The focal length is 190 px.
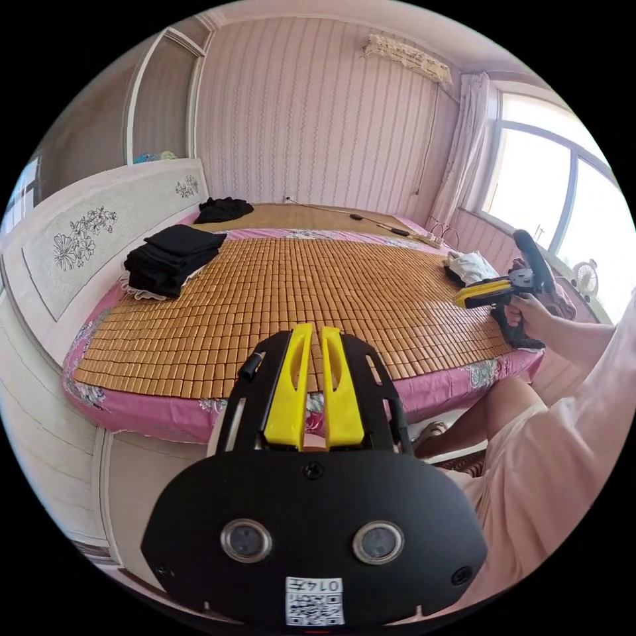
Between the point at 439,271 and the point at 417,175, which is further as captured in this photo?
the point at 417,175

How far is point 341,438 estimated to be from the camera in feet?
0.199

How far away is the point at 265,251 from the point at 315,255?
24.4 cm

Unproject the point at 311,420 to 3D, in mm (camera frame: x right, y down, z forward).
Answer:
(-17, 200, 361)

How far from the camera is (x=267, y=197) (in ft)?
5.477

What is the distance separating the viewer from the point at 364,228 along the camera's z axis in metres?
1.323

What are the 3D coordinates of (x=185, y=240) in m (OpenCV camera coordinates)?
(-0.497, -0.311, 0.543)

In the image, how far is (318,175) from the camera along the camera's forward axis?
157.3 cm

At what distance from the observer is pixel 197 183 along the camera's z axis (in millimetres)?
1231

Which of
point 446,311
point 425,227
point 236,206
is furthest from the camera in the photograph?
point 425,227

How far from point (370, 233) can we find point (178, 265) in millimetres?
1230

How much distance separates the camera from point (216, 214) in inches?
47.46

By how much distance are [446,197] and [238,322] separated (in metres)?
2.534

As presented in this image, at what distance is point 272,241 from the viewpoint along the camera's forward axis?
93.1cm

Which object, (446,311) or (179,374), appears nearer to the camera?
(179,374)

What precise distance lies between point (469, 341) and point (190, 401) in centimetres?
86.4

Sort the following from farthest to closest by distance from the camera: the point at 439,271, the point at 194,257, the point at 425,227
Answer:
the point at 425,227 > the point at 439,271 > the point at 194,257

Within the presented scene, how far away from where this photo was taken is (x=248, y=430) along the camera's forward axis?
0.060 metres

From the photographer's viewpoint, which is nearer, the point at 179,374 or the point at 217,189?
the point at 179,374

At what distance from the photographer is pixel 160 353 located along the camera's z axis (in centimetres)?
38.7

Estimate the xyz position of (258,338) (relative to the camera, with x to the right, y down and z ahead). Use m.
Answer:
(-0.160, 0.035, 0.465)

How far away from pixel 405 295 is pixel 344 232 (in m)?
0.720

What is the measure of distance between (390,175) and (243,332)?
225.7 cm
